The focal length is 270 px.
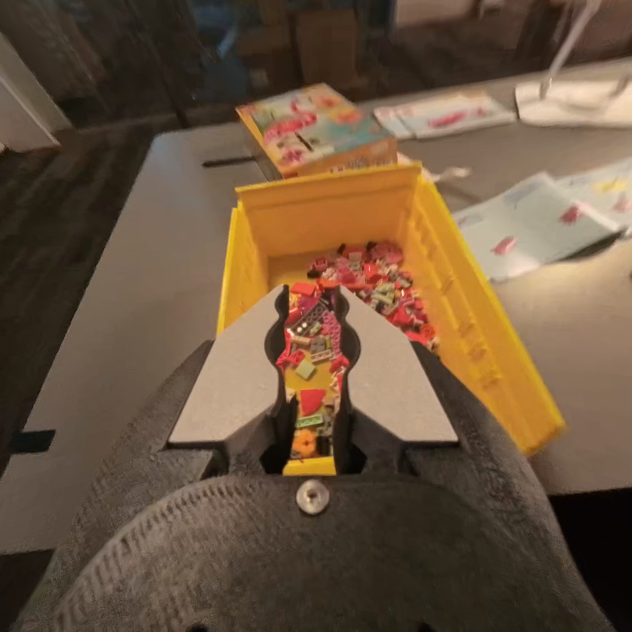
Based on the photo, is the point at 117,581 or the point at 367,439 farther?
the point at 367,439

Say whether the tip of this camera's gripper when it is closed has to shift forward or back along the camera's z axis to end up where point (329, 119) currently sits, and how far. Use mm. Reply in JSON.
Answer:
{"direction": "forward", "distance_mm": 296}

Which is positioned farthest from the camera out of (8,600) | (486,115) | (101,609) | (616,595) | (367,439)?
(8,600)

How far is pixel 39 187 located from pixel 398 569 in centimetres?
300.7

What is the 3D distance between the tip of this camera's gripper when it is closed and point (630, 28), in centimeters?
401.2

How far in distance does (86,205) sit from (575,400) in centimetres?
248.8

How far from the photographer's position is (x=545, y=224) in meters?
0.347

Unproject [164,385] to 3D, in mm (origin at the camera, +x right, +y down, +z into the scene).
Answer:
(-44, 20, 78)

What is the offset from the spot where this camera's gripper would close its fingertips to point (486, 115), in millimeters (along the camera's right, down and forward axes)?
(334, -380, 369)

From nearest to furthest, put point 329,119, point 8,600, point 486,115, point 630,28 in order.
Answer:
point 329,119 → point 486,115 → point 8,600 → point 630,28

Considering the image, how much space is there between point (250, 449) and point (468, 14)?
4786 millimetres

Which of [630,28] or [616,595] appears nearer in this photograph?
[616,595]

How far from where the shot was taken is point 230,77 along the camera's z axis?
2735 millimetres

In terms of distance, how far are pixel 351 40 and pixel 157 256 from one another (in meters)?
2.840

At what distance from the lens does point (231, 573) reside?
41 millimetres

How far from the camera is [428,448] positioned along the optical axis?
2.47 inches

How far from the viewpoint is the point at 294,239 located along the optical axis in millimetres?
361

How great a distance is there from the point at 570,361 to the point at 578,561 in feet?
0.658

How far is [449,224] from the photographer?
242 millimetres

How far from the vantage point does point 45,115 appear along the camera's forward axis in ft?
7.890

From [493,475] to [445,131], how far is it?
62.4 centimetres

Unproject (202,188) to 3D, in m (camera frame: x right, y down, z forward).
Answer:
(-0.211, -0.237, 0.492)

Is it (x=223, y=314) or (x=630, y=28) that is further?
(x=630, y=28)

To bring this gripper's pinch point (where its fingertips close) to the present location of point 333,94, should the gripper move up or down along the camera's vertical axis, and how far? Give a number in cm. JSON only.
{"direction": "up", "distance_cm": 40.6}

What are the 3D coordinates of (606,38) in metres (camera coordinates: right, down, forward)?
(2.344, -2.243, 2.140)

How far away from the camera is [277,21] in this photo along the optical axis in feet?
7.295

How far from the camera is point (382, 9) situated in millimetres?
2968
